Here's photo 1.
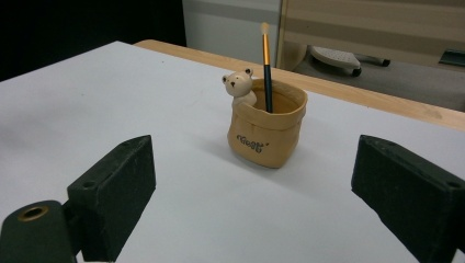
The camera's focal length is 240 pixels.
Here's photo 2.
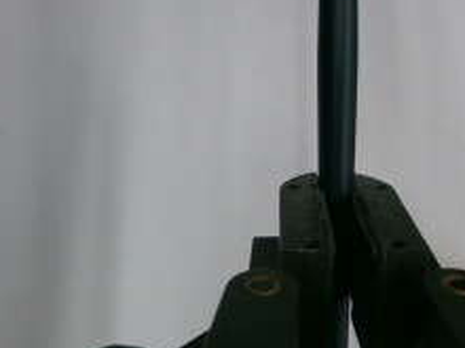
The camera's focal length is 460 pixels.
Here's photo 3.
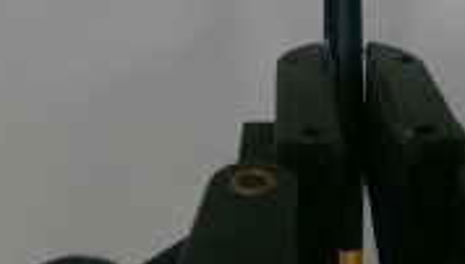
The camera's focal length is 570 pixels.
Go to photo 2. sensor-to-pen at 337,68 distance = 3 in
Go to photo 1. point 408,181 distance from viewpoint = 3 in
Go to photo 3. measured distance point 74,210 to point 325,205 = 4 in
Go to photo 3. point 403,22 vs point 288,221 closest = point 288,221
